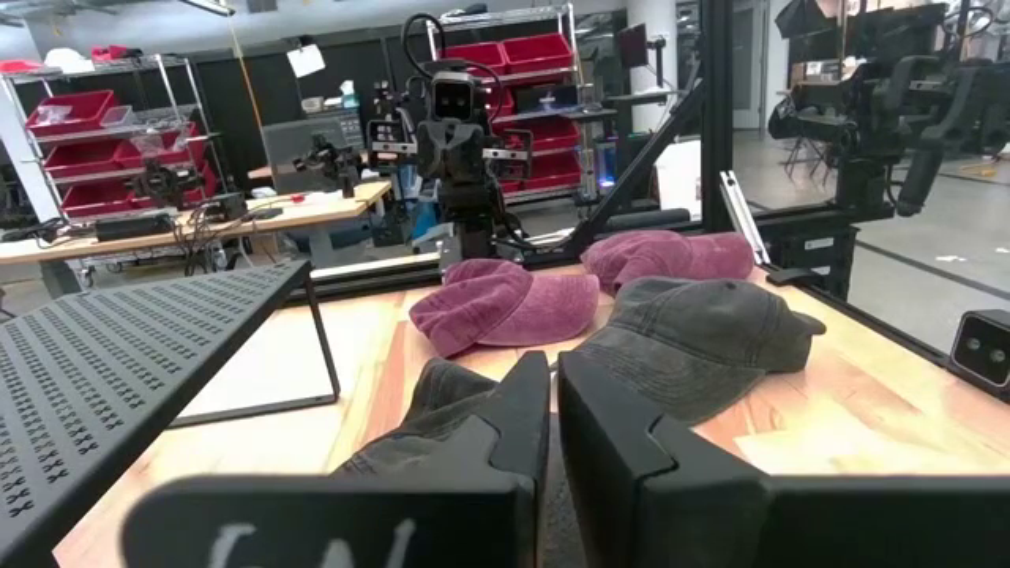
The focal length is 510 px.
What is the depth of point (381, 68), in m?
3.91
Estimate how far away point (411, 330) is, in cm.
62.0
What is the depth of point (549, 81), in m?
3.72
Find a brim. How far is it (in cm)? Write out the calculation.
Location: (688, 384)
Edges: (576, 351), (737, 400)
Size in pixels = sqrt((737 - 576)**2 + (400 - 351)**2) = 168 px
Physical size ~ 13.3 cm
Distance = focal length * physical size / size in pixels = 510 * 13.3 / 168 = 40.4 cm
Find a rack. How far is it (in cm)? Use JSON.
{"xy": [570, 68], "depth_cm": 364.6}
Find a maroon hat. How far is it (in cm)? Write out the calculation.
Location: (496, 306)
Edges: (411, 314), (599, 290)
Size in pixels = sqrt((599 - 411)**2 + (314 - 290)**2) = 190 px
Physical size ~ 20.6 cm
Distance = focal length * physical size / size in pixels = 510 * 20.6 / 190 = 55.3 cm
